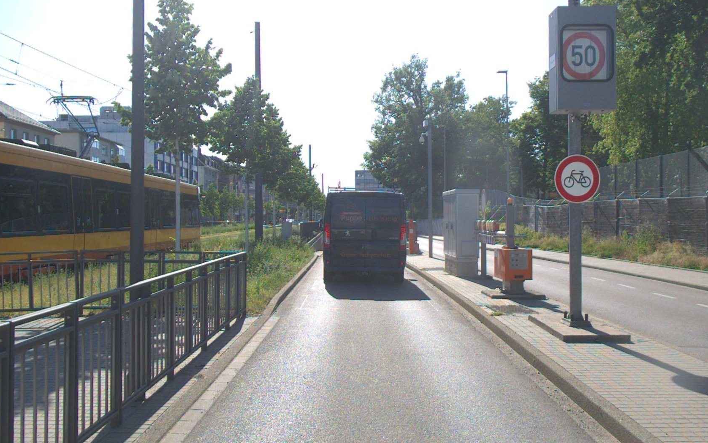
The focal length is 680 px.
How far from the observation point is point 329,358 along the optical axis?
24.0ft

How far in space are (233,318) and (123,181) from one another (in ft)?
51.4

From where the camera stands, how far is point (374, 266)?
15.9m

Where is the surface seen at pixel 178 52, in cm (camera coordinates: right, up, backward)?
(-354, 325, -1385)

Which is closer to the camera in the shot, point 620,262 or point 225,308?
point 225,308

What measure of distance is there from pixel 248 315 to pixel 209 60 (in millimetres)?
5721

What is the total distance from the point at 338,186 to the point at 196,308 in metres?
10.1

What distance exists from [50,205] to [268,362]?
13771 mm

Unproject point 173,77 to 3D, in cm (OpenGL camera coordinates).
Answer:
(-341, 259, -1299)

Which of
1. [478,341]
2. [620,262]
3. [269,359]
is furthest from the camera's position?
[620,262]

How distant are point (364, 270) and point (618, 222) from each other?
1753 centimetres

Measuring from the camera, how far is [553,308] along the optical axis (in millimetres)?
10486

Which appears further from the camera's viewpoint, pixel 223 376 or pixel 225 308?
pixel 225 308

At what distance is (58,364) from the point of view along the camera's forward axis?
394cm

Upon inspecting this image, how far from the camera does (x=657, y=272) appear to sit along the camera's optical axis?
19.0m

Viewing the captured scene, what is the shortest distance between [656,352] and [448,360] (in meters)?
2.16

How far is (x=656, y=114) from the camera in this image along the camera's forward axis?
4918 cm

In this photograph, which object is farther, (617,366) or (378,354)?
(378,354)

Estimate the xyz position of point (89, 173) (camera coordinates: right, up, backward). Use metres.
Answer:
(-8.01, 1.37, -20.87)

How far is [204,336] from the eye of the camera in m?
7.58

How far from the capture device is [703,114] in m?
46.6

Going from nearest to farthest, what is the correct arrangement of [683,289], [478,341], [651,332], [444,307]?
[478,341] < [651,332] < [444,307] < [683,289]

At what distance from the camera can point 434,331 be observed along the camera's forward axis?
30.2 ft
